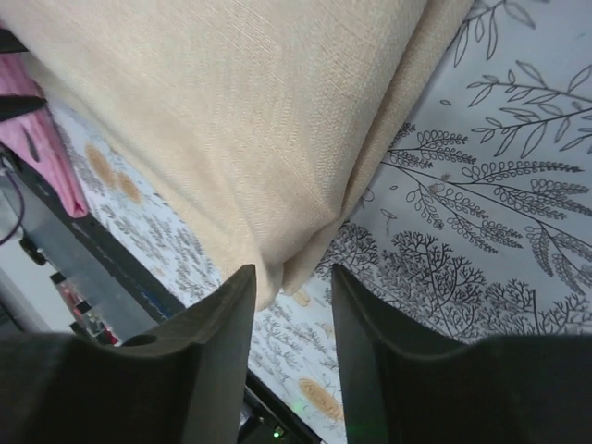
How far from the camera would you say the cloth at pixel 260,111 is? 0.144 meters
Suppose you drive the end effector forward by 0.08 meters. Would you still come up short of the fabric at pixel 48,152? yes
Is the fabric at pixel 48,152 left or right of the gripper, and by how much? left: 0.228 meters
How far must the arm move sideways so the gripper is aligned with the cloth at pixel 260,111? left: 0.013 meters
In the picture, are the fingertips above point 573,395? yes
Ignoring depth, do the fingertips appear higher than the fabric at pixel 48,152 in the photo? no
